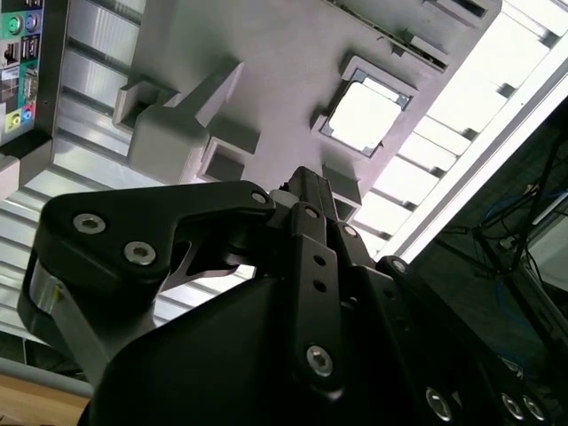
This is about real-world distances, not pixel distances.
Can you estimate how far the spot at <35, 327> is from the spot at <230, 382>? Use a full sentence.
Answer:
The real-world distance between the spot at <230, 382> and the spot at <35, 327> is approximately 5.6 cm.
the spot at <136, 225> or the spot at <484, 179> nearer to camera
Use a full sentence.
Answer:
Of the spot at <136, 225> and the spot at <484, 179>, the one in front from the camera's view is the spot at <136, 225>.
Which is nearer to the camera, would you say: the spot at <248, 144> or the spot at <391, 181>? Use a full sentence.
Answer:
When the spot at <248, 144> and the spot at <391, 181> are compared by distance to the camera, the closer is the spot at <248, 144>.
Depth estimate for the spot at <230, 382>, please. Use a full sentence.
Answer:
Seen from the camera, the spot at <230, 382> lies at a depth of 6.1 cm.
